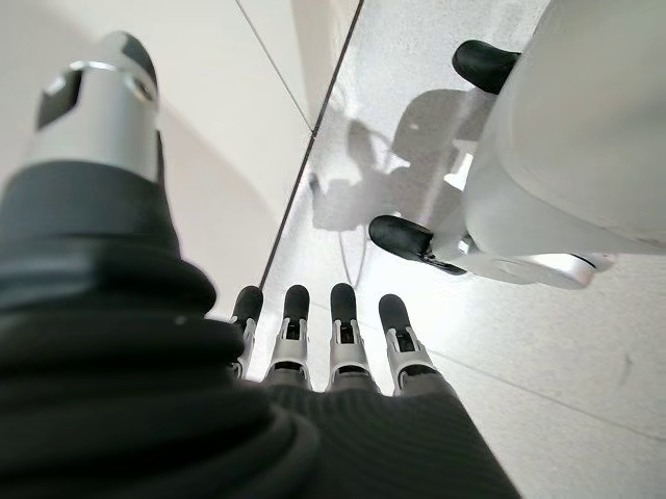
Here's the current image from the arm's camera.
Of the point at (190, 202) and the point at (364, 258), the camera is closer to the point at (190, 202).
The distance from the camera to the point at (199, 153) comes out to 0.293 meters.
Comparing the point at (433, 105) with the point at (303, 55), the object at greater depth is the point at (433, 105).
The distance from the camera to the point at (651, 467) comes out to 0.525 meters.
The camera sees the point at (367, 142) at a depth of 0.607 meters.
The distance separating the point at (303, 55) and the point at (367, 142) is roughly 0.224 meters.
